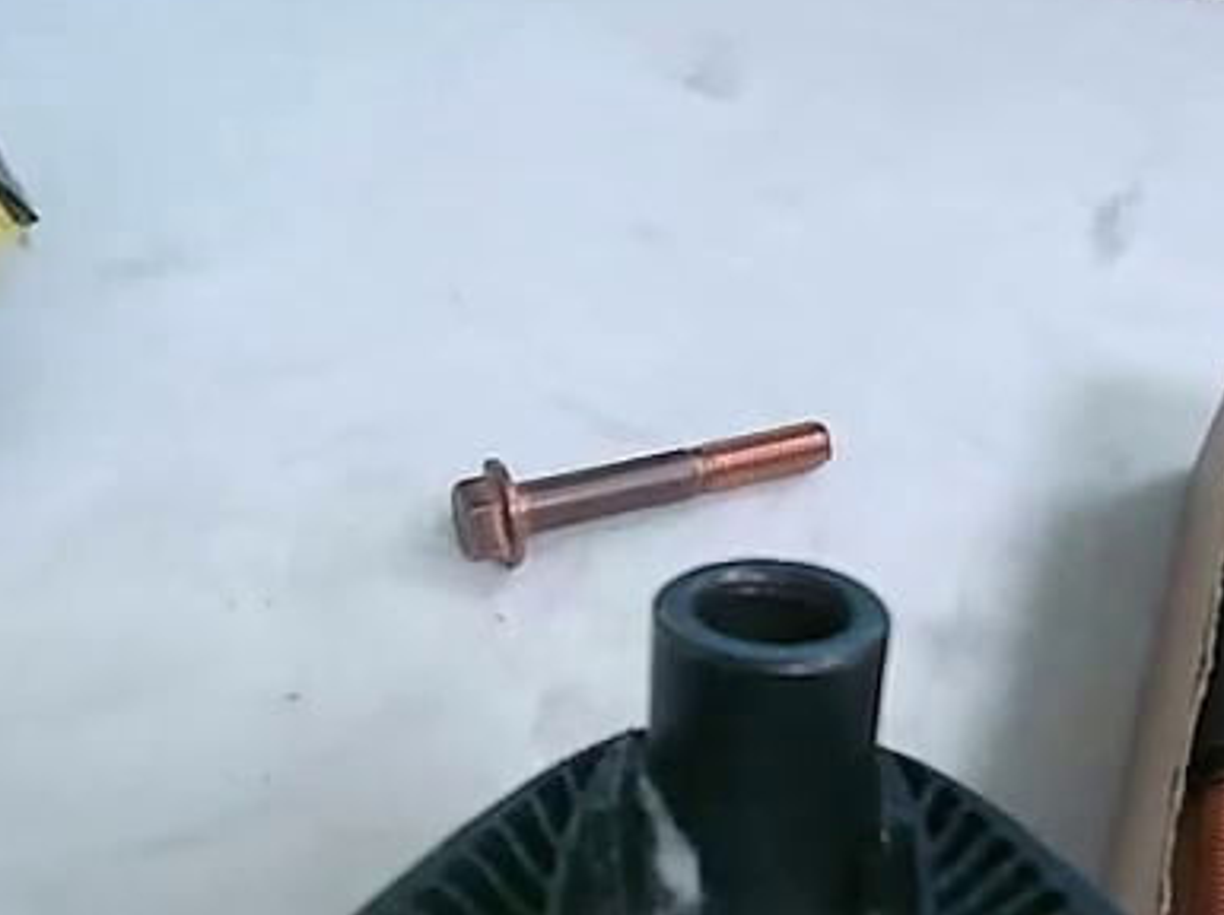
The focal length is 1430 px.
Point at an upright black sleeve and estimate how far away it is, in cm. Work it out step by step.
Pixel: (770, 722)
Edges: (652, 790), (877, 803)
Apparent span = √((877 − 652)² + (803 − 790)²) = 225 px
Real span ≈ 2.0 cm
Depth = focal length × real span ÷ apparent span = 1430 × 2.0 ÷ 225 = 12.7 cm
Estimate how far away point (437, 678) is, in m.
0.247
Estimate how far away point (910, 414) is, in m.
0.297
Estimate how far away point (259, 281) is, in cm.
30.9
